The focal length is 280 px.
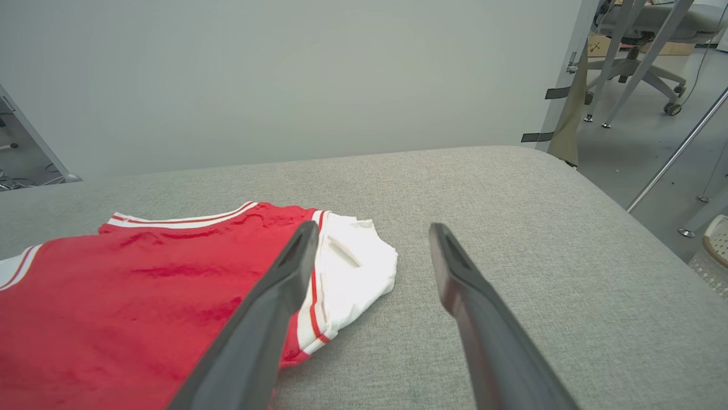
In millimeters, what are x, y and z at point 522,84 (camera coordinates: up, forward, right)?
(231, 532, 307)

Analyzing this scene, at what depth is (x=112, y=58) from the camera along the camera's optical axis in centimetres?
52.6

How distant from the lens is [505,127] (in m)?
0.587

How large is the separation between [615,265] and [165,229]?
0.434 metres

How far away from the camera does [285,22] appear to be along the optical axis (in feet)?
1.581

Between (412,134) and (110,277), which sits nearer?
(110,277)

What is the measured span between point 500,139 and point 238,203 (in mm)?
546

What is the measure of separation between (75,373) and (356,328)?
0.199 meters

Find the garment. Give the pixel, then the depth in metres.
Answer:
(142, 296), 0.227 metres

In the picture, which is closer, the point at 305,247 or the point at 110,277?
the point at 305,247

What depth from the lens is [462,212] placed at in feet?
0.989

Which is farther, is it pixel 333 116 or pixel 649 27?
pixel 649 27

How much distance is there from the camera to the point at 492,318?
69 millimetres

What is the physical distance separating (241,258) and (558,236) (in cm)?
30.3

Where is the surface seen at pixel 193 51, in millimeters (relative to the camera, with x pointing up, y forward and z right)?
(289, 516, -324)

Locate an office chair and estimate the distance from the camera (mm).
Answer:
(643, 39), 1266 mm

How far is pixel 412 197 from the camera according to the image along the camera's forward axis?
32.5cm

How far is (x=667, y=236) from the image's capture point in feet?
2.405

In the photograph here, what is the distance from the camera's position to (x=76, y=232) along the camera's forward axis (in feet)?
1.001
